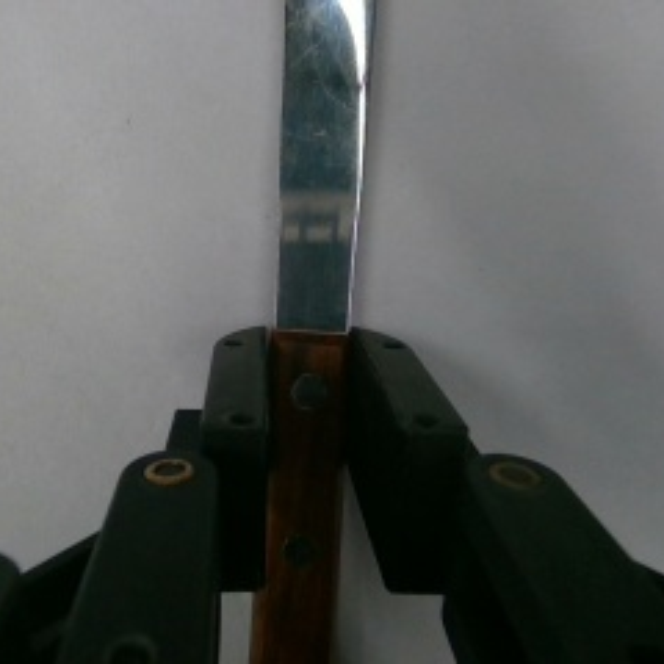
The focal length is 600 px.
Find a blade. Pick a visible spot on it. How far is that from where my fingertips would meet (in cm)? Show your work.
Where the fingertips would meet: pixel (293, 367), depth ≈ 11.2 cm
Blade: pixel (316, 134), depth ≈ 9.4 cm
Ahead = object depth - fingertip depth = 9.4 - 11.2 = -1.8 cm
Right of the fingertips ≈ 0.2 cm
Down from the fingertips ≈ -3.8 cm
Straight-line distance = sqrt(ahead^2 + right^2 + down^2) = sqrt((-1.8)^2 + 0.2^2 + (-3.8)^2) = 4.2 cm
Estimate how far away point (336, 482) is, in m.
0.09
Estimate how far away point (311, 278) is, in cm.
8.8
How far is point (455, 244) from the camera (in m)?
0.10
